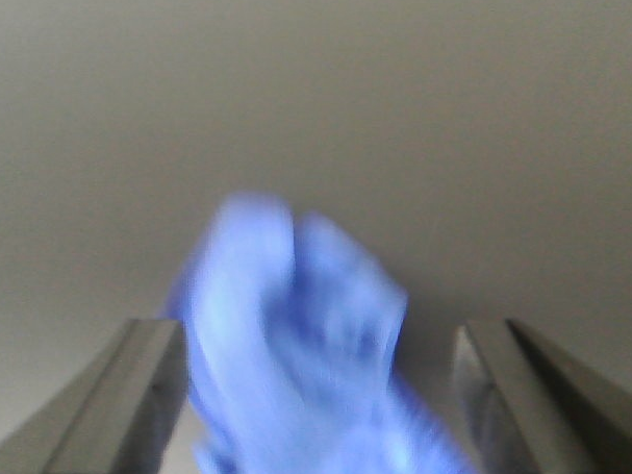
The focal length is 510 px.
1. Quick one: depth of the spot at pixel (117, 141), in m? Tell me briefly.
Roughly 0.29 metres from the viewpoint.
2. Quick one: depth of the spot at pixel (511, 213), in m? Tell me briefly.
Roughly 0.25 metres from the viewpoint.
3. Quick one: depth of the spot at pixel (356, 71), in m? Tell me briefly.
Roughly 0.29 metres from the viewpoint.
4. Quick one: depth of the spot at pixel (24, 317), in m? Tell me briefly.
Roughly 0.26 metres from the viewpoint.
